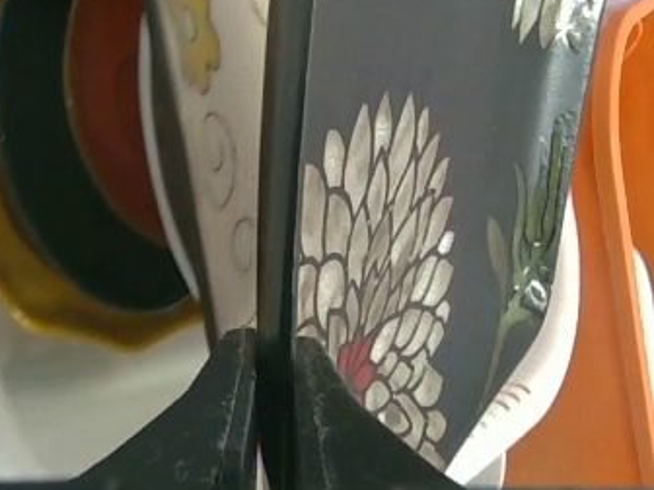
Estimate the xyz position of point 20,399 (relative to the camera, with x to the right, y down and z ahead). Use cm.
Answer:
(-12.4, 6.2, 29.9)

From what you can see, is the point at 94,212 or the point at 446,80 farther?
the point at 94,212

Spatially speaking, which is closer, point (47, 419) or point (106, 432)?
point (47, 419)

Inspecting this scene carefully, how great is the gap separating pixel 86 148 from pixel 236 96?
6.0 centimetres

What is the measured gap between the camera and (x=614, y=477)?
46.7 centimetres

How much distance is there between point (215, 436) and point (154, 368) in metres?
0.265

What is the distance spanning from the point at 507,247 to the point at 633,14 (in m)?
0.238

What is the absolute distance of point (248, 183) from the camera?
0.933ft

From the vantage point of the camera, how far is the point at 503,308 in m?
0.268

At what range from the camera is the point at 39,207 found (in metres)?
0.248

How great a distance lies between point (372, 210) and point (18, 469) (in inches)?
3.65

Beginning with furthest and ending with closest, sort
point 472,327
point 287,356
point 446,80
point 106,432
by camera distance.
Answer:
point 106,432 > point 472,327 > point 446,80 > point 287,356

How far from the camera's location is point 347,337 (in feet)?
0.583

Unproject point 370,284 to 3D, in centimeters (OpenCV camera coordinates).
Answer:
(1.0, 1.0, 18.4)

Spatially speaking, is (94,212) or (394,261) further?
(94,212)

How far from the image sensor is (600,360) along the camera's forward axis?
1.442ft

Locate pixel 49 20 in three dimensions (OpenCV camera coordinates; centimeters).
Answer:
(-9.3, -7.5, 25.1)

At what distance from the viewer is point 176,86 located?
24.0 cm

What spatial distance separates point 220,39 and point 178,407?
205mm

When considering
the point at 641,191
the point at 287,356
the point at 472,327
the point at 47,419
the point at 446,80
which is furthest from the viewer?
the point at 641,191

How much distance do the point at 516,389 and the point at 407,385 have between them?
0.140 meters

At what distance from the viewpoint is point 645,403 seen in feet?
1.425

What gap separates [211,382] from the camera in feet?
0.366
